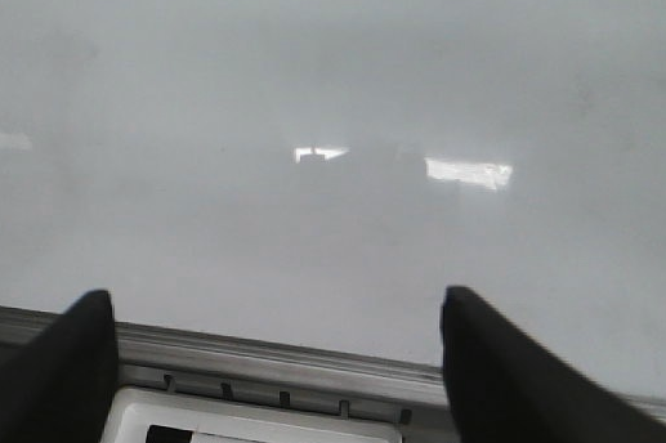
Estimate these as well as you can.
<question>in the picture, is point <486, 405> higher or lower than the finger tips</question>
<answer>In the picture, point <486, 405> appears lower than the finger tips.</answer>
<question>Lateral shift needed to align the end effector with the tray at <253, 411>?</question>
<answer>The lateral offset of the tray at <253, 411> from the gripper fingertips is 2 centimetres left.</answer>
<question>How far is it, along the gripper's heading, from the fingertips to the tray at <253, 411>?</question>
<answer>Counting only the direction the gripper points, the tray at <253, 411> is ahead of the jaw tips by 24 centimetres.</answer>
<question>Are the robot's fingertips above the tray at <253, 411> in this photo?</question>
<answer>Yes.</answer>
